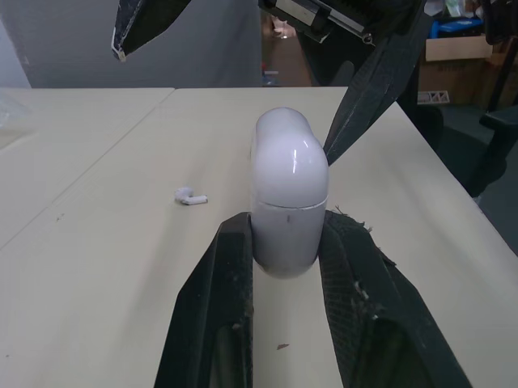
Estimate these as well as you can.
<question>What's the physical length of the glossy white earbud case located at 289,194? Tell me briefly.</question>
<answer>Roughly 49 mm.</answer>
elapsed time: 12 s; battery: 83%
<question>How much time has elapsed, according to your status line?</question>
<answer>The elapsed time is 12 s.</answer>
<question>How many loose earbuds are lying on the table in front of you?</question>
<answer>There is one earbud lying on the table.</answer>
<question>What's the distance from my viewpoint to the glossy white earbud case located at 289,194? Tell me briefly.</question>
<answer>Estimated at 75 mm.</answer>
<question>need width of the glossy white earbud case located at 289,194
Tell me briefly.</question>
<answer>Approximately 19 mm.</answer>
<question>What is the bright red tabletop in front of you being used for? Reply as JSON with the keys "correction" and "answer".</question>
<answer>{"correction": "The tabletop is white or cream, not bright red.", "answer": "A small white earbud is lying on it."}</answer>
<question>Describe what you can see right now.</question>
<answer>My dark gripper fingers are holding a glossy white rounded case above a pale table, with a white earbud lying on the table and some clutter in the background.</answer>
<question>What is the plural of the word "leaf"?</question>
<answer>The plural of "leaf" is "leaves".</answer>
